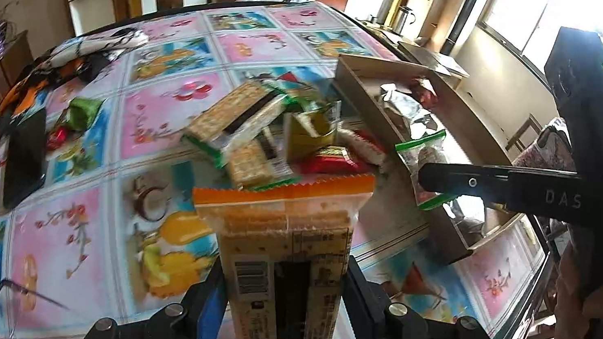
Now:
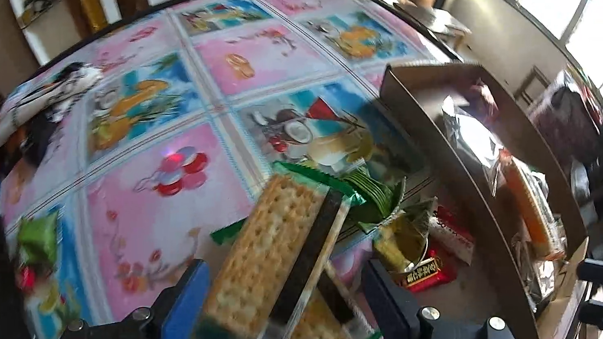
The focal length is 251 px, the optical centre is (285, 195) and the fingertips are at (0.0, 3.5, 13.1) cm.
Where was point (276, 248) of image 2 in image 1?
[237, 106]
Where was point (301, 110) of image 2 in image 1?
[276, 75]
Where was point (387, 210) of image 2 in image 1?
[309, 109]
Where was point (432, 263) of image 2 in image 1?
[340, 150]
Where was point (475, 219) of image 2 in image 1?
[389, 144]
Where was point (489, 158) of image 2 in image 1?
[410, 114]
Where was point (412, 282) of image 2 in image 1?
[323, 154]
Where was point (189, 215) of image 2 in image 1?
[192, 110]
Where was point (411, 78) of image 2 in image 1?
[363, 69]
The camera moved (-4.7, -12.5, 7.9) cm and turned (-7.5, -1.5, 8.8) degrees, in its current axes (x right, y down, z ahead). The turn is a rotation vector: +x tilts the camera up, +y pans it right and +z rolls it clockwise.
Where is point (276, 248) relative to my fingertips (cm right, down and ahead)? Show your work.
Match in image 1: (237, 106)
Lens distortion: small
Without the rotation = (237, 106) rotated by (7.5, 1.5, -8.8) degrees = (225, 76)
Parallax in y = 76 - 248 = -172 px
Pixels from centre = 76 - 195 = -119 px
Depth = (focal length * move down - pixels from centre * move ahead) / parallax = (251 * (-12.5) - (-119) * 7.9) / (-172) = (-3137.5 - (-940.1)) / (-172) = -2197.4 / (-172) = 12.8 cm
Right of the camera = (x - centre x) * depth / focal length = (276 - 285) * 12.8 / 251 = -0.5 cm
Down from the camera = (y - centre y) * depth / focal length = (248 - 195) * 12.8 / 251 = 2.7 cm
From the fingertips = (right, down, depth) - fingertips = (-0.5, 2.7, 12.8) - (0.0, 3.5, 13.1) = (-0.5, -0.8, -0.3) cm
Between the fingers? yes
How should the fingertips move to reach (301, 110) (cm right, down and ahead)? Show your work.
Match in image 1: (276, 75)
Lens distortion: too large to triangulate
Estimated depth: about 21.5 cm
Right of the camera: about 1.4 cm
Down from the camera: about -7.6 cm
From the fingertips = (right, down, depth) - fingertips = (1.4, -7.6, 21.5) - (0.0, 3.5, 13.1) = (1.4, -11.1, 8.4) cm
Between the fingers? no
